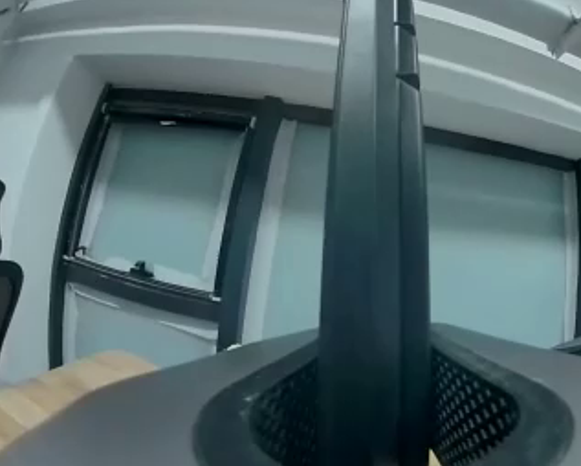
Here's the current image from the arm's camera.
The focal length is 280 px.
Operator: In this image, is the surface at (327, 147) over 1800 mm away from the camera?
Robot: No.
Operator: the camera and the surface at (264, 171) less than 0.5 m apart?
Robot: No.
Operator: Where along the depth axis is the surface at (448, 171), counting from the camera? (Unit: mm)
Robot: About 1094 mm.
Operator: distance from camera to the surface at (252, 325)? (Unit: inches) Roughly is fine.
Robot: About 47 in.
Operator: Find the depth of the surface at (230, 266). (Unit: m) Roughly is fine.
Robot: About 1.11 m.
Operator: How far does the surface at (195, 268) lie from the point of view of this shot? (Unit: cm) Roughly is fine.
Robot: About 125 cm.
